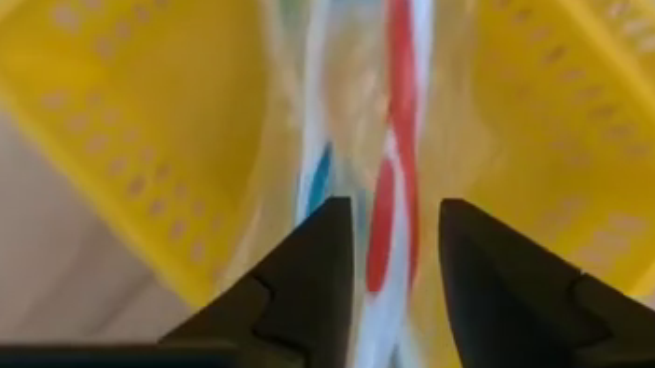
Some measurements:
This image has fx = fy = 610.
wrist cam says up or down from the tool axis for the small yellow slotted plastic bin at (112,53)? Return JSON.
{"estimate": "up"}
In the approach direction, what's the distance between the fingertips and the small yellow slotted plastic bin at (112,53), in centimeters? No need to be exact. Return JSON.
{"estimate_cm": 7}
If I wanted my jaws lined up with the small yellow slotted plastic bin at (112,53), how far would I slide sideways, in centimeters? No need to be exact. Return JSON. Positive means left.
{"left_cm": 8}
